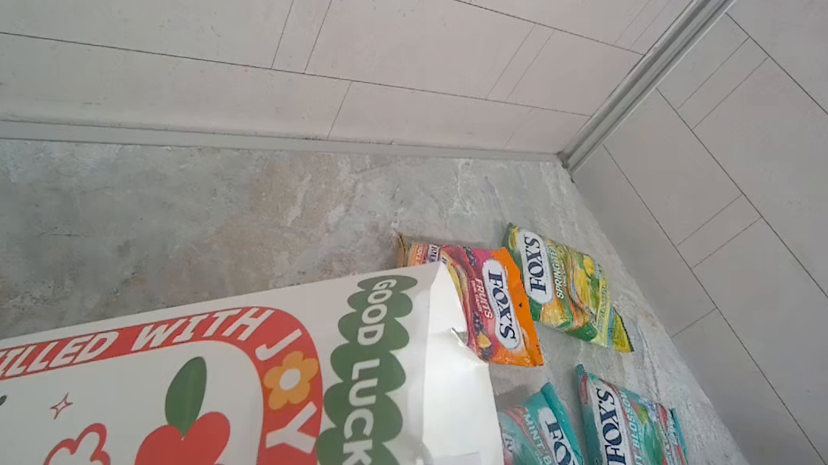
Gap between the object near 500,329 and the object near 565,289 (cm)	2.1 cm
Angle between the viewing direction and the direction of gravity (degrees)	47 deg
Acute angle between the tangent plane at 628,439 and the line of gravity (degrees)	88 deg
